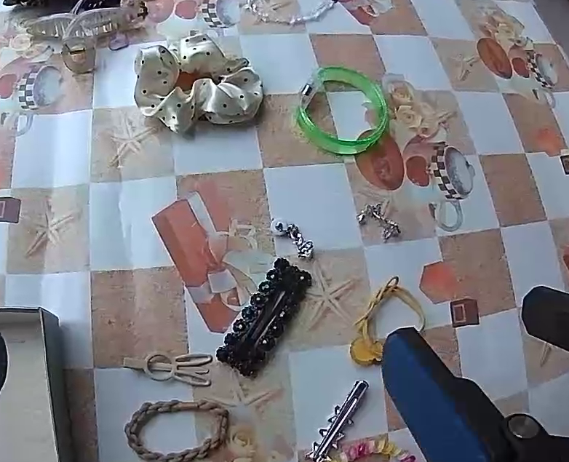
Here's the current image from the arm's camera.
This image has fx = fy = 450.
distance camera the surface at (259, 310)
1. 0.292 m
2. 0.551 m
1.
Measured from the camera, is the surface at (55, 180) farther than the surface at (544, 262)?
1. Yes
2. No
2.
Estimate the camera's range to the surface at (39, 427).
1. 0.171 m
2. 0.122 m
3. 0.337 m
4. 0.240 m
4.
